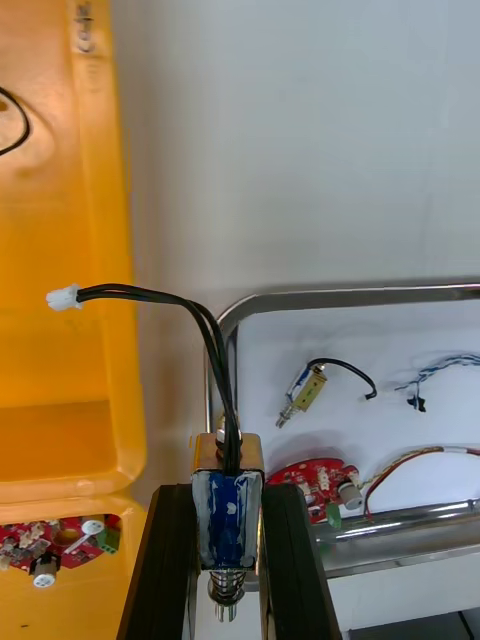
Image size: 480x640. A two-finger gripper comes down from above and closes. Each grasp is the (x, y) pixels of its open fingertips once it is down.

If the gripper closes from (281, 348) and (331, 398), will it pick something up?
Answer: Yes

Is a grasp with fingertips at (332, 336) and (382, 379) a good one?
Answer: No

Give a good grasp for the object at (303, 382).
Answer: [[282, 369], [317, 401]]

